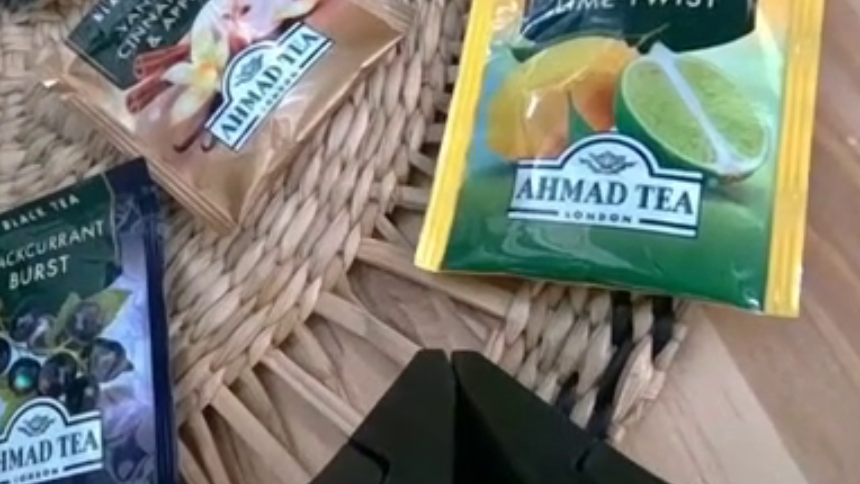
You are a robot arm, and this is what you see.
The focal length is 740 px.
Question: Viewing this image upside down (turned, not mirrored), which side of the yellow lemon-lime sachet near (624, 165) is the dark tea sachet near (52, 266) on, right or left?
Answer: right

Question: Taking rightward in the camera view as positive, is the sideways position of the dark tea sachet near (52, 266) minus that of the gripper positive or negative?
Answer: negative

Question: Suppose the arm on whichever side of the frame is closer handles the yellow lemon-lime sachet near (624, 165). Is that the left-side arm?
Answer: no

